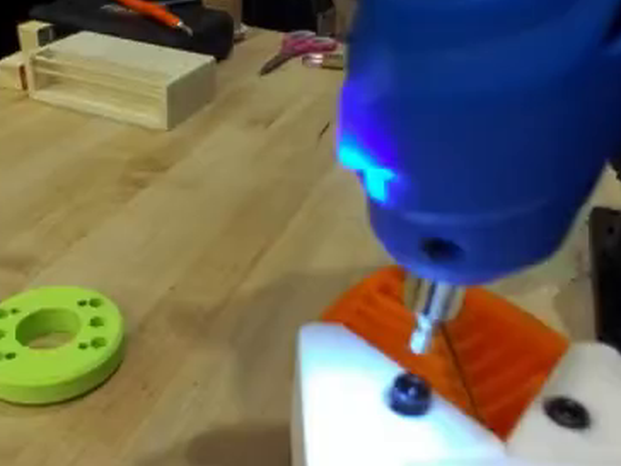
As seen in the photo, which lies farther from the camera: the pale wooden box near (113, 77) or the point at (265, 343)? pale wooden box near (113, 77)
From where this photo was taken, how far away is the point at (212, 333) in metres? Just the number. 0.405
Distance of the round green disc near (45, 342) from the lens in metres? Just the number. 0.377
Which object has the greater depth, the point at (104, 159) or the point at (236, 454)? point at (104, 159)
